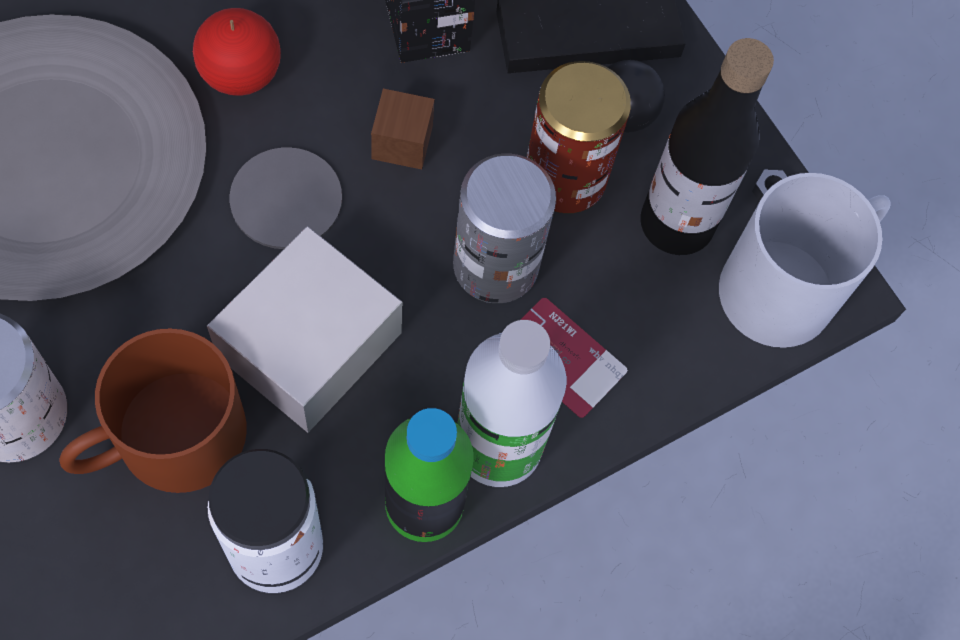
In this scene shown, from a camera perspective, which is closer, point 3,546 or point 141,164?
point 3,546

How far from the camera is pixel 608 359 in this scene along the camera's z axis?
102.5cm

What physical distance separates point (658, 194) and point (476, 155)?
0.523 feet

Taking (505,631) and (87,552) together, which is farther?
(505,631)

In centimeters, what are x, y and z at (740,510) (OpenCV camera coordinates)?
(31.3, 22.9, 163.6)

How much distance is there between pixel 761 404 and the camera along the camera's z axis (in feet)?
5.541

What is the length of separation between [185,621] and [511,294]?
0.331 meters

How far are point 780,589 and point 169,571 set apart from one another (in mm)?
881

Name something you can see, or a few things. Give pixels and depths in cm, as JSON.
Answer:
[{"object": "can", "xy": [502, 227], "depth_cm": 92.6}, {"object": "mug", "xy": [809, 248], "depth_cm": 105.9}]

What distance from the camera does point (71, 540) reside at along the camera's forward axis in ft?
3.114

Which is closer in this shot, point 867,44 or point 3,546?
point 3,546

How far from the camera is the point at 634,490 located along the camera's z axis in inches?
64.44

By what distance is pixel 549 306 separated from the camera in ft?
3.407

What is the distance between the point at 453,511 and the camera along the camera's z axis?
0.910m

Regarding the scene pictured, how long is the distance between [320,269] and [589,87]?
232mm

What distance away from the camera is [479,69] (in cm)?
111.5

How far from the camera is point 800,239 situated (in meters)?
1.055

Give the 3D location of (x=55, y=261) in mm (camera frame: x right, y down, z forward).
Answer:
(-317, -44, 1016)
